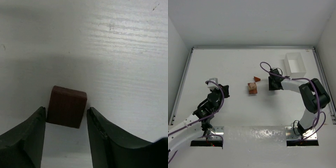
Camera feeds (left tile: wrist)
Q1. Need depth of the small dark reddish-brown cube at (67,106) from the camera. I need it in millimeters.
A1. Around 139 mm.

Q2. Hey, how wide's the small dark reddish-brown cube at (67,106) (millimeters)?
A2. Just about 30 mm.

